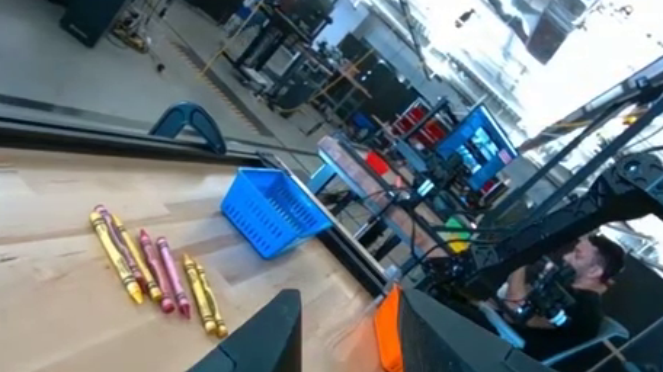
Centring the red crayon seen at (153,259) horizontally in the photo means moving it to the right.
Horizontally, the blue basket seen at (278,218) falls on this side of the gripper in the photo: left
Left/right direction to push the yellow crayon seen at (98,221) to the blue basket seen at (278,218): right.
